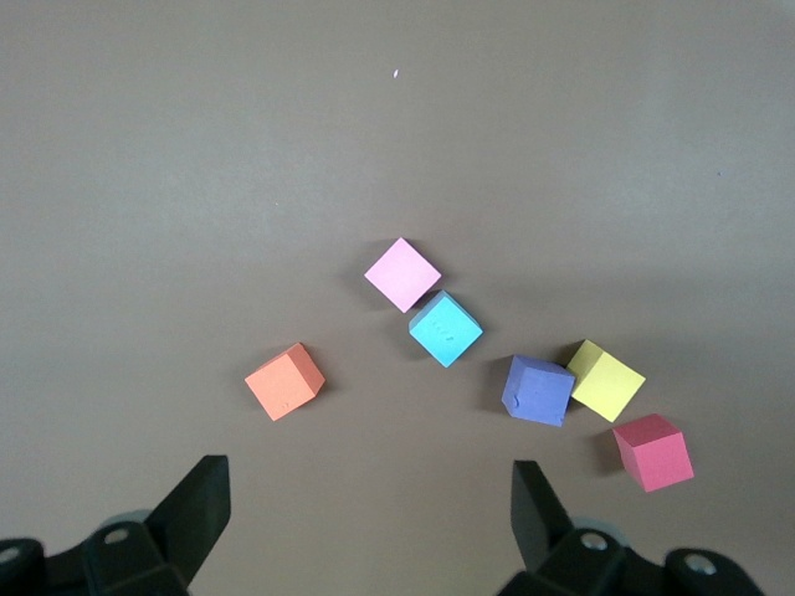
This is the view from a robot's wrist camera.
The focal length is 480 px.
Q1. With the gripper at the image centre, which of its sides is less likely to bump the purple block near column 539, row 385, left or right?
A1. left

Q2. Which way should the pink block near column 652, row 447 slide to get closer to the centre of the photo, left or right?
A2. left

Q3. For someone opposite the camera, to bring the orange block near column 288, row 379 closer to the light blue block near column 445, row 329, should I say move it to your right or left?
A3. left

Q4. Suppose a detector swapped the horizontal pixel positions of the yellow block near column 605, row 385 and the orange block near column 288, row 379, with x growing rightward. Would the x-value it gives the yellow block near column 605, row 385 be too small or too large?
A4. too small

